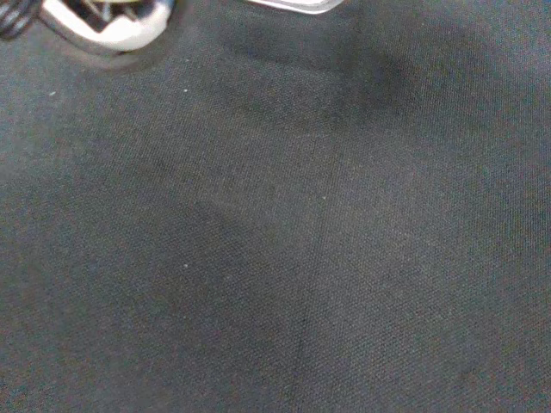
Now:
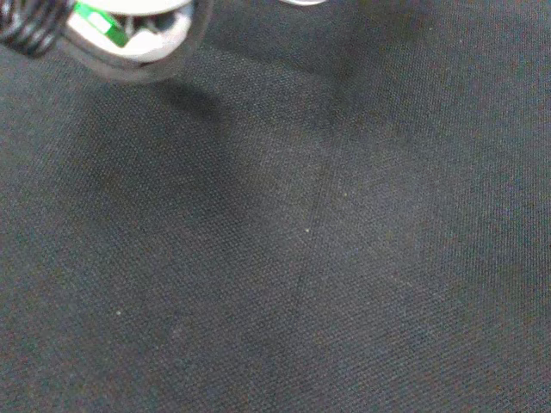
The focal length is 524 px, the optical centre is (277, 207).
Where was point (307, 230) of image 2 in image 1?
[324, 197]
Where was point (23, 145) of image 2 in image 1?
[104, 145]
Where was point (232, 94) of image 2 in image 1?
[259, 93]
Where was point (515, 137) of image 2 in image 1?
[496, 111]
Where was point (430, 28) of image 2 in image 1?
[423, 24]
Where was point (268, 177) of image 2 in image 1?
[291, 158]
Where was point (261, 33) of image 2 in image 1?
[280, 41]
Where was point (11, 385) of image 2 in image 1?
[114, 318]
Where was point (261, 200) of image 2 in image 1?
[286, 176]
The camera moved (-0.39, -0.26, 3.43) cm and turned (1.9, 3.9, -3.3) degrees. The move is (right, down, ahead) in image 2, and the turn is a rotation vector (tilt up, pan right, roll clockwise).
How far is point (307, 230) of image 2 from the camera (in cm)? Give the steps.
Same point in image 1: (324, 197)
Lens distortion: small
Corrected for the turn = (324, 197) rotated by (-1.9, -3.9, 3.3) degrees = (288, 216)
Shift in x = 288 - 307 = -19 px
Pixels from centre = 288 - 277 = 11 px
Depth = (focal length * move right - pixels from centre * move ahead) / shift = (524 * (-0.39) - 11 * 3.43) / (-19) = (-204.36 - 37.73) / (-19) = -242.09 / (-19) = 12.7 cm
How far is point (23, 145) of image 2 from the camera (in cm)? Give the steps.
Same point in image 1: (104, 145)
Lens distortion: small
Corrected for the turn = (104, 145) rotated by (-1.9, -3.9, 3.3) degrees = (68, 150)
Shift in x = 68 - 23 = 45 px
Pixels from centre = 68 - 277 = -209 px
Depth = (focal length * move right - pixels from centre * move ahead) / shift = (524 * (-0.39) - (-209) * 3.43) / 45 = (-204.36 - (-716.87)) / 45 = 512.51 / 45 = 11.4 cm
